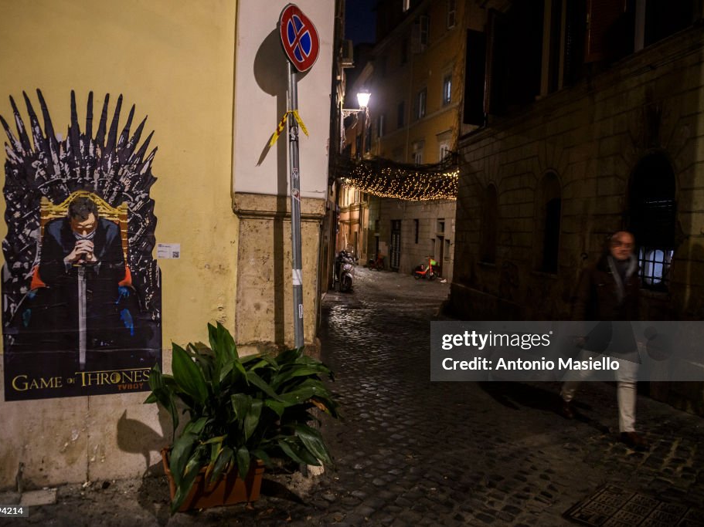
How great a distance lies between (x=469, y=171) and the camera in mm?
13835

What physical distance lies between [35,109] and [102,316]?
1547 mm

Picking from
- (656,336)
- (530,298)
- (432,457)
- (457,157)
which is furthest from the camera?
(457,157)

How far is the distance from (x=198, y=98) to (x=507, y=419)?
448 cm

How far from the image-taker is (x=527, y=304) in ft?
34.5

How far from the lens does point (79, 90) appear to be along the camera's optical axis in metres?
3.54

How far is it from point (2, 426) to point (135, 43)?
2.92 m

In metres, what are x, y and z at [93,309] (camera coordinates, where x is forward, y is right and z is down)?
(3.64, -1.91, 0.34)

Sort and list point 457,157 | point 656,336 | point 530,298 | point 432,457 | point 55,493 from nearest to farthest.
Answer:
point 55,493
point 432,457
point 656,336
point 530,298
point 457,157

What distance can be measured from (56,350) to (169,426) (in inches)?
39.1

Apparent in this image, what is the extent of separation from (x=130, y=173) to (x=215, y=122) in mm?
749

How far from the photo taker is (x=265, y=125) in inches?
154

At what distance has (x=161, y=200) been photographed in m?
3.74

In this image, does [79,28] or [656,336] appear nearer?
[79,28]

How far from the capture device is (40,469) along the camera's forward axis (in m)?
3.55

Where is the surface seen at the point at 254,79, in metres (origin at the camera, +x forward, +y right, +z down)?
(3.87, -0.77, -1.45)

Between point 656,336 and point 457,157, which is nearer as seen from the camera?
point 656,336

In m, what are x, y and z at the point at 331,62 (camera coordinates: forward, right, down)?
(4.09, -0.17, -1.68)

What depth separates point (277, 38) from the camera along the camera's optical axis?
3935 mm

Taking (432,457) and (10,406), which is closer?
(10,406)

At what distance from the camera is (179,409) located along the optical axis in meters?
3.82

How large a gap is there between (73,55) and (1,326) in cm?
201

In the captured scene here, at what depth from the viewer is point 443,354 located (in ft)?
28.6
